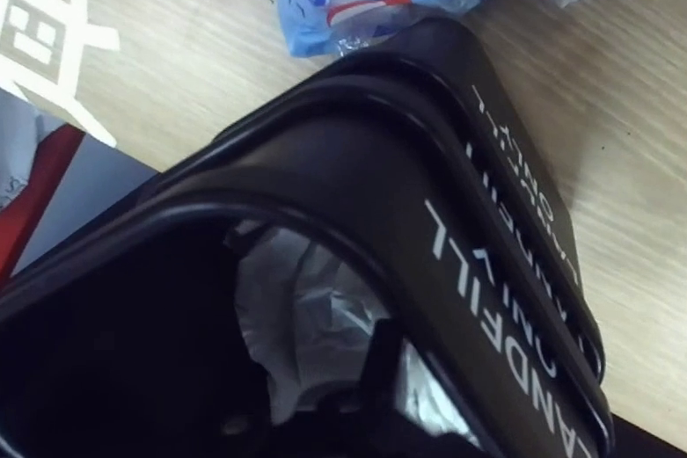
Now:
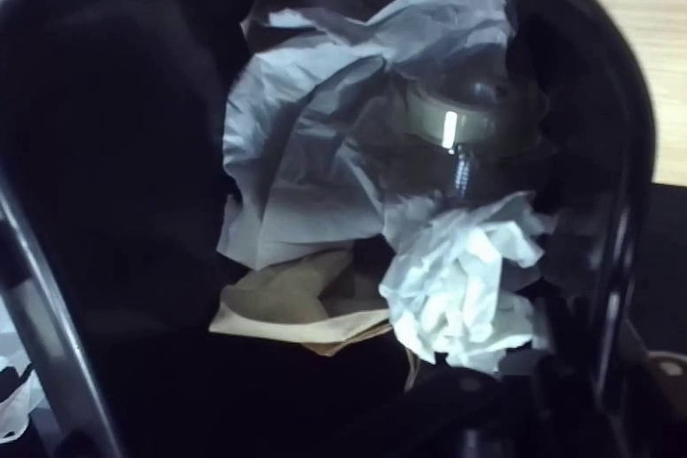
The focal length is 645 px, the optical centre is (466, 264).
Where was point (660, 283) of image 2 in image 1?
hidden
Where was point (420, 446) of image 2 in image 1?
on the gripper
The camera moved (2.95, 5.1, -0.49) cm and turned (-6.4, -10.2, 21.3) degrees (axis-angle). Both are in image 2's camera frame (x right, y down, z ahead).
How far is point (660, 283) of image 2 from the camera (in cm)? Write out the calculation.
Same point in image 1: hidden, so can't triangulate
Depth by eye ≈ 146.1 cm
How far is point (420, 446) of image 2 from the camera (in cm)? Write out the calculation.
Same point in image 1: it moves with the camera, so can't triangulate
Depth by eye ≈ 10.2 cm
